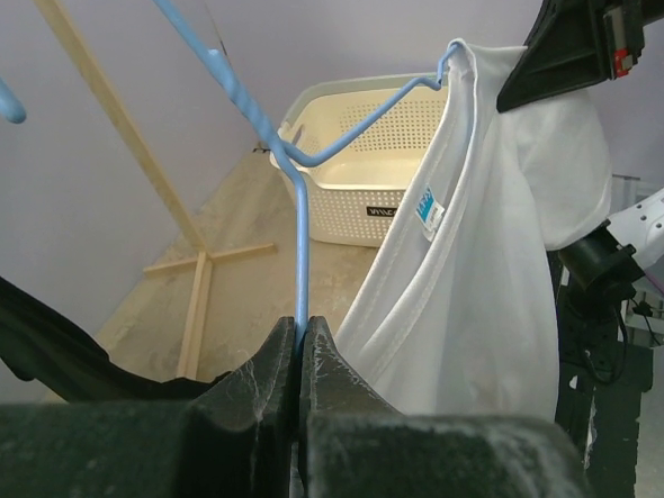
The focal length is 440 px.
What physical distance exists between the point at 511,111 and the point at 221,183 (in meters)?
0.793

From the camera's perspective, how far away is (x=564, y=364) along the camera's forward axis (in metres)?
0.592

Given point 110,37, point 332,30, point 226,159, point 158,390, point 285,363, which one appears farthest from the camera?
point 226,159

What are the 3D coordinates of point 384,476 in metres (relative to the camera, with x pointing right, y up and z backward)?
(0.004, -0.016, -0.030)

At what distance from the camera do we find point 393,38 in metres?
0.794

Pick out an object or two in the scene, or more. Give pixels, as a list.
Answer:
- blue wire (299, 237)
- t-shirt (468, 293)

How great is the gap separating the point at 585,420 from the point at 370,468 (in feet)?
2.070

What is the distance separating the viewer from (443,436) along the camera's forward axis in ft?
0.105

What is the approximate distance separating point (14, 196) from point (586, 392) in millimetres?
863

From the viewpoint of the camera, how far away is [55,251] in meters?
0.728

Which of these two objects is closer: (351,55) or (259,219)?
(351,55)

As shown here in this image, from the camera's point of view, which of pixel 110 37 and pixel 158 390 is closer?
pixel 158 390

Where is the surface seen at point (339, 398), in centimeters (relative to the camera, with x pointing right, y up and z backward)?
(0.1, -2.8, -8.0)

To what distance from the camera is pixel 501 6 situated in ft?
2.253

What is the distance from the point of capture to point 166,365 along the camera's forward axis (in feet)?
2.396

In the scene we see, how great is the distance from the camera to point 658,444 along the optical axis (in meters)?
0.509

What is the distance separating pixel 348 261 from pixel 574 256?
0.373m

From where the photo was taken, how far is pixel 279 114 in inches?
41.32
